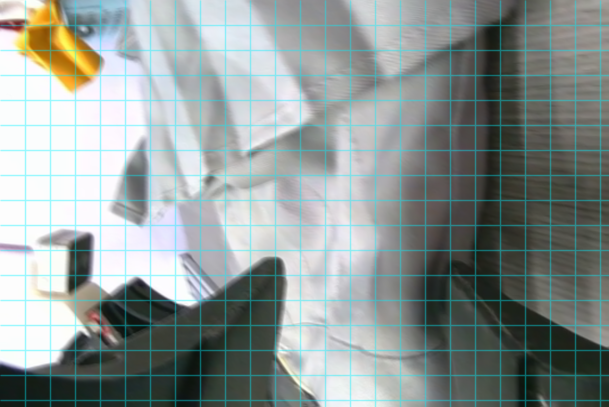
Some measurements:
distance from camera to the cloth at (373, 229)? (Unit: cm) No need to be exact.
14 cm
